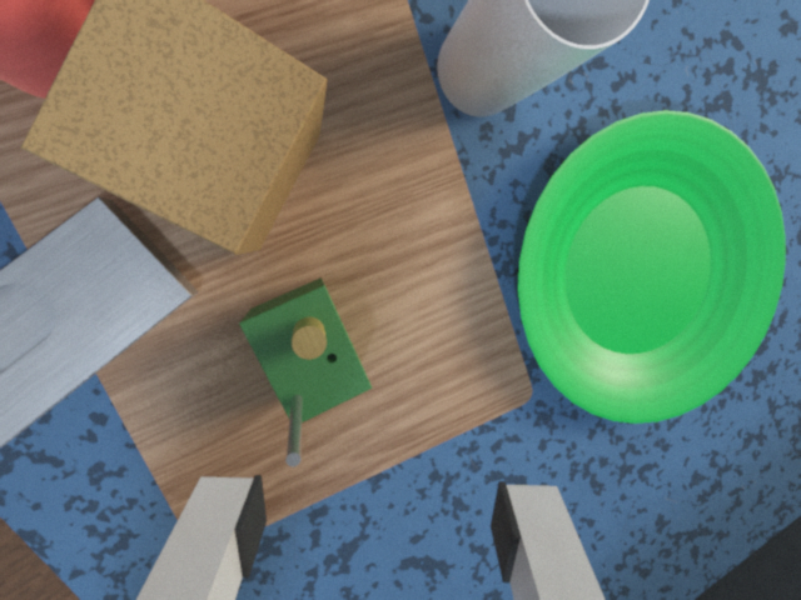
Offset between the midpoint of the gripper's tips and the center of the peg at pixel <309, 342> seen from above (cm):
3.1cm
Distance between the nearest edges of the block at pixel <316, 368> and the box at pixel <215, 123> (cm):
3.1cm
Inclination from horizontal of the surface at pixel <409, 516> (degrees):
0 degrees
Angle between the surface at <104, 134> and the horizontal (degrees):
0 degrees
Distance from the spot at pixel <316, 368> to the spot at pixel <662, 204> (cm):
27.8cm
